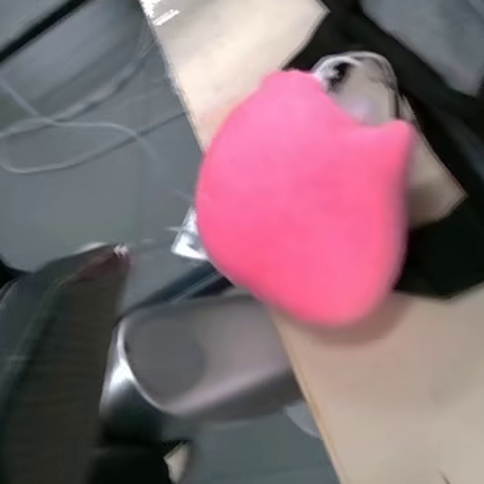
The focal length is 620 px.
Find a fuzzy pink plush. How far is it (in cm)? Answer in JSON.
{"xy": [302, 183], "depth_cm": 21.6}
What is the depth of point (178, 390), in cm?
42.9
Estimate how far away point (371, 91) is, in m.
0.243
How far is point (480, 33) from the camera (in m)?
0.224
